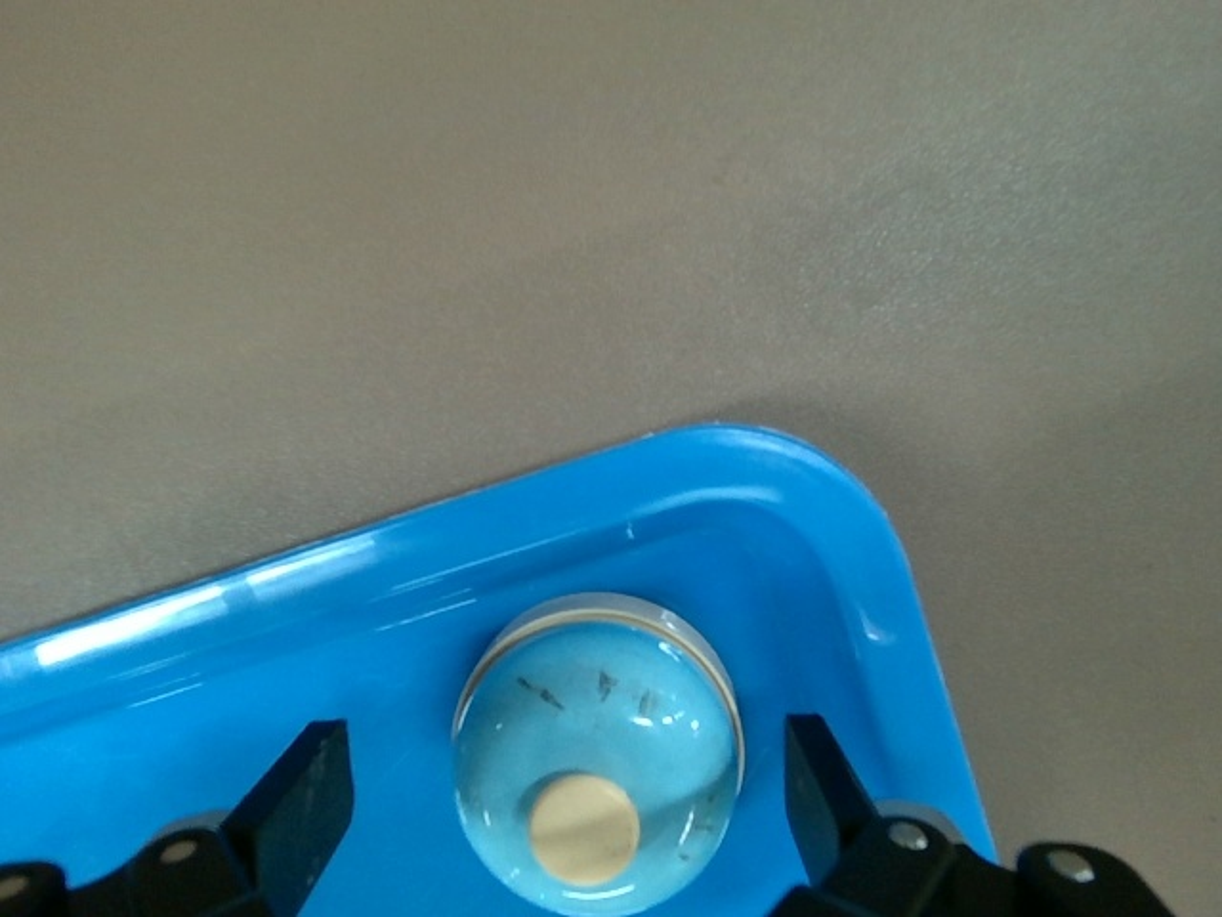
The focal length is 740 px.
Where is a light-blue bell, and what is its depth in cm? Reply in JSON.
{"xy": [596, 755], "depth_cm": 13.7}
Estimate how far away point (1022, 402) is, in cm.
16.7
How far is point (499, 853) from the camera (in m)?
0.142
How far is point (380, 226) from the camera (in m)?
0.173
